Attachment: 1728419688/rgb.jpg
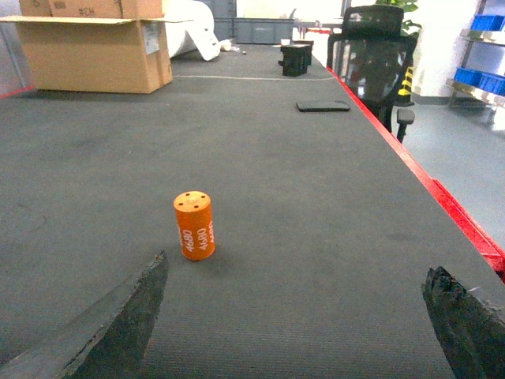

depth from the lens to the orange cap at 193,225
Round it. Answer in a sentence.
It's 15 in away.
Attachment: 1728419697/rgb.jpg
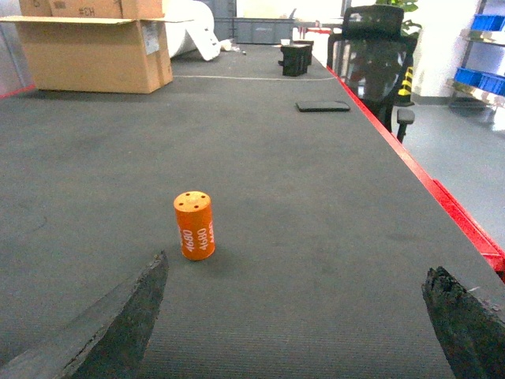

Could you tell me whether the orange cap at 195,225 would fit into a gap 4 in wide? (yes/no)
yes
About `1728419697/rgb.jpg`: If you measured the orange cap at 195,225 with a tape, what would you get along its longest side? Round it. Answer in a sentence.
It comes to about 4 in.
